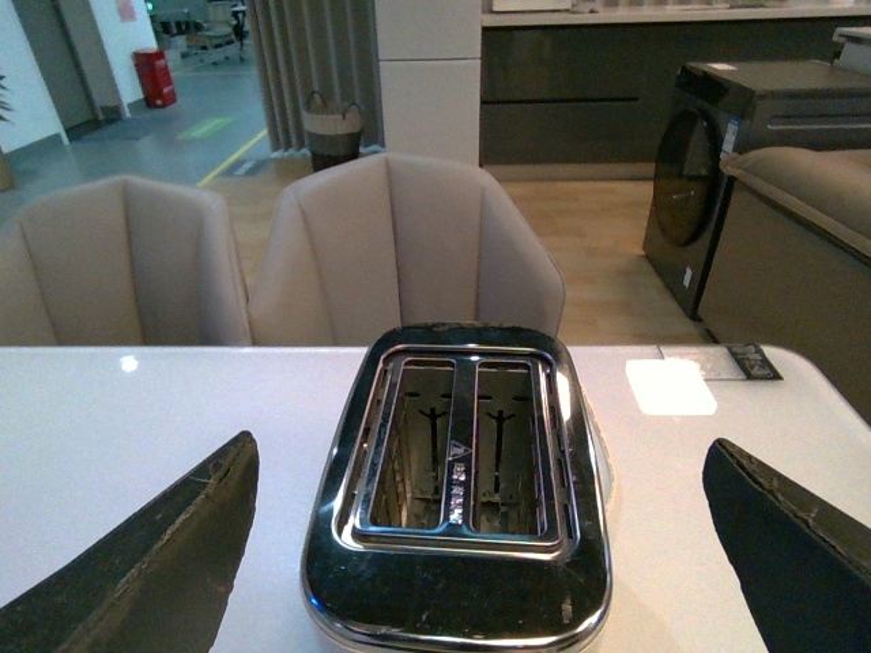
approach-axis distance from fingertips to the silver toaster: 69mm.
